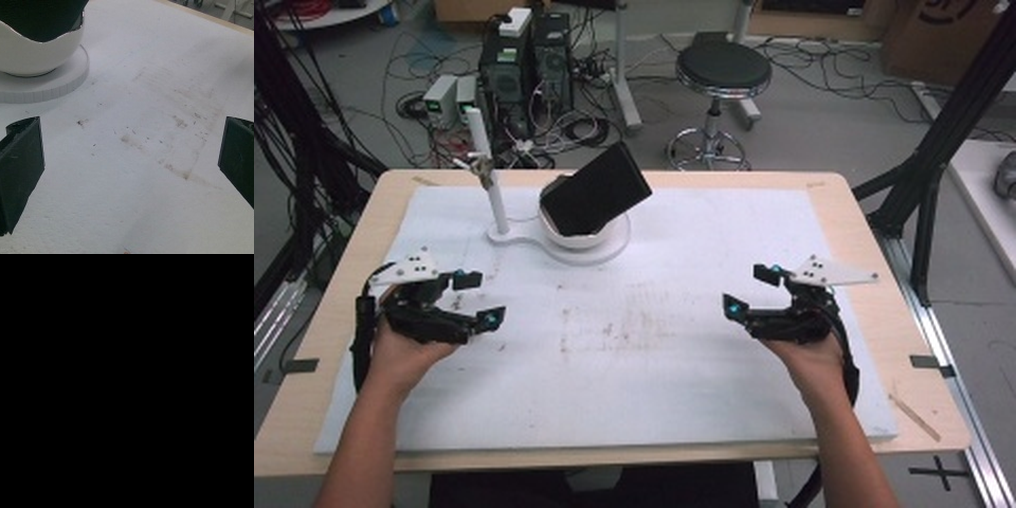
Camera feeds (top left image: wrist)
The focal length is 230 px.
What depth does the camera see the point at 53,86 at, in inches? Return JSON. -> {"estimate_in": 10.3}
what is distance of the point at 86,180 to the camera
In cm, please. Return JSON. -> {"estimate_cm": 19.8}
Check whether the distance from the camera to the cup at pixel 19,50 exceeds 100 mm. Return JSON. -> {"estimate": true}
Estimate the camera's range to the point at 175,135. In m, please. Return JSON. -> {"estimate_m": 0.258}
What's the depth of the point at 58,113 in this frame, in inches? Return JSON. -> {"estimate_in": 9.8}
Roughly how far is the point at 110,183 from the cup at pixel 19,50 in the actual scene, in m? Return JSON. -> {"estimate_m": 0.152}
